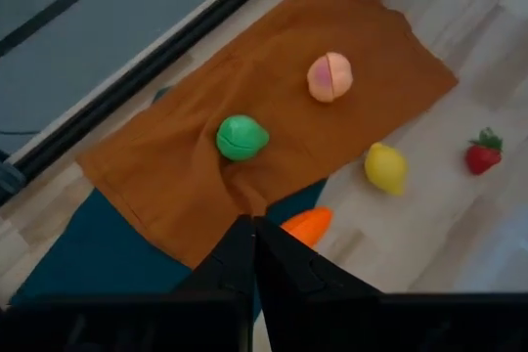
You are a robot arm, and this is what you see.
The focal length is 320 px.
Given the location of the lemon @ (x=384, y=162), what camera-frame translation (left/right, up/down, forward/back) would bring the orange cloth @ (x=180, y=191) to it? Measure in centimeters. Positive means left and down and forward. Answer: [-22.5, -3.1, -0.3]
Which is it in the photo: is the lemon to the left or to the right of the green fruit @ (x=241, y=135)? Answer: right
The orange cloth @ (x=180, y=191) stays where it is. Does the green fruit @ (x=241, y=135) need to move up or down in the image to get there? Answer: down
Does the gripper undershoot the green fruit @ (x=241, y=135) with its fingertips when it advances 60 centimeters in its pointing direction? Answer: No.
